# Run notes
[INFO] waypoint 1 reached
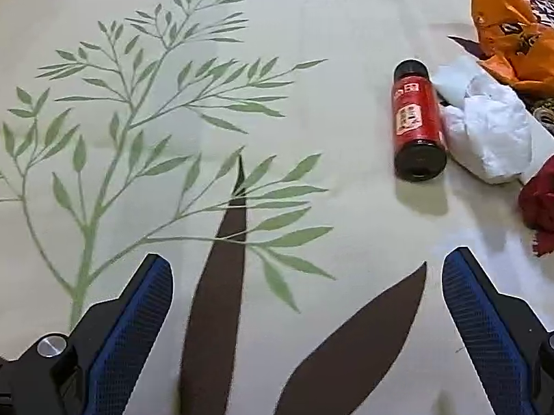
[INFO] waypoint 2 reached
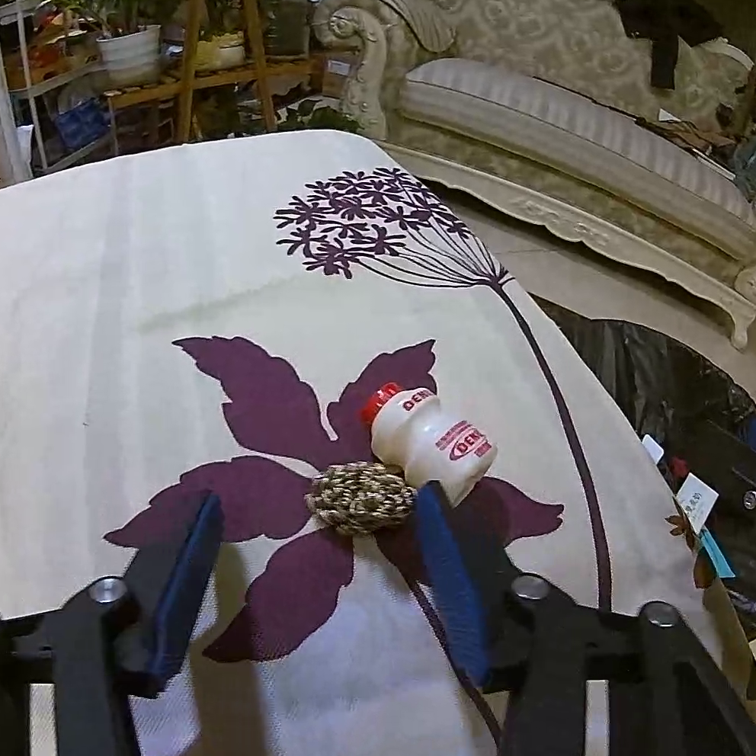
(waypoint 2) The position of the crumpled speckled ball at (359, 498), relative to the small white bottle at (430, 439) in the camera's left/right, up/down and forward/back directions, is 19 millimeters to the left, 17 millimeters down and 4 millimeters forward.
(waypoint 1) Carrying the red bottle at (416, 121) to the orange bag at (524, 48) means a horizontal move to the right in the frame.
